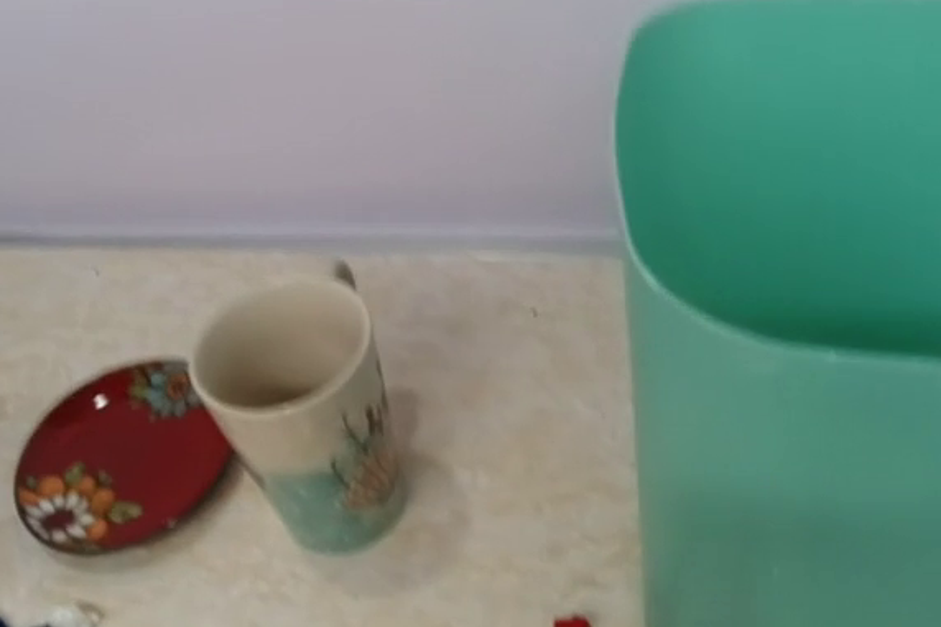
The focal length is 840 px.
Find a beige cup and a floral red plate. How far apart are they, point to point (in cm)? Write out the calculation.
Beige cup: at (288, 379), depth: about 46.3 cm
Floral red plate: at (127, 453), depth: about 54.5 cm
Difference in the image plane: about 13.6 cm
Depth difference = 54.5 - 46.3 = 8.2 cm
Total distance = sqrt(difference in the image plane^2 + depth difference^2) = sqrt(13.6^2 + 8.2^2) = 15.9 cm
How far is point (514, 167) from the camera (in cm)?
61.7
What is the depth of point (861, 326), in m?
0.39
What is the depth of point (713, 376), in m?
0.21
